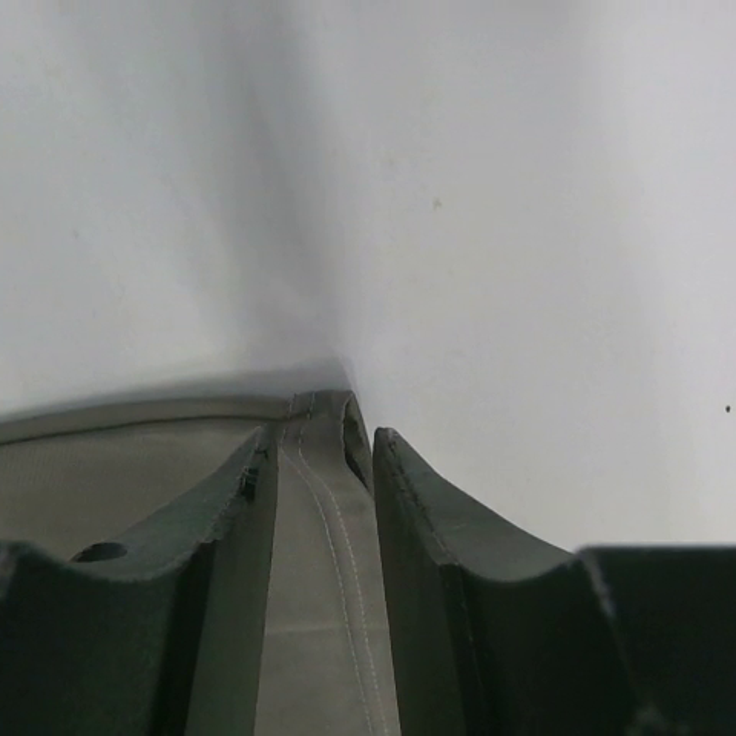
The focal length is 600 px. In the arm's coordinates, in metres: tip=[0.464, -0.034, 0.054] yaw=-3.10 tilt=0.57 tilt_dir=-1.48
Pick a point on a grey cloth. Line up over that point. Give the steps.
Grey cloth: pixel (57, 482)
Going straight down, the gripper lands at: (328, 391)
Offset right in the picture ≈ -0.090 m
Offset up in the picture ≈ -0.033 m
Picture right, in the arm's axes = (cos(yaw), sin(yaw)) = (cos(-3.10), sin(-3.10)) = (-0.999, -0.042)
Picture up, in the arm's axes = (-sin(yaw), cos(yaw)) = (0.042, -0.999)
Move = offset right × picture right + offset up × picture up = -0.090 × (-0.999, -0.042) + (-0.033) × (0.042, -0.999) = (0.089, 0.037) m
New position = tip + move = (0.464, -0.034) + (0.089, 0.037) = (0.553, 0.003) m
Length of the move = √(0.089² + 0.037²) = 0.096 m
Lined up before moving (within 0.02 m)? 0.096 ≥ 0.02, so no
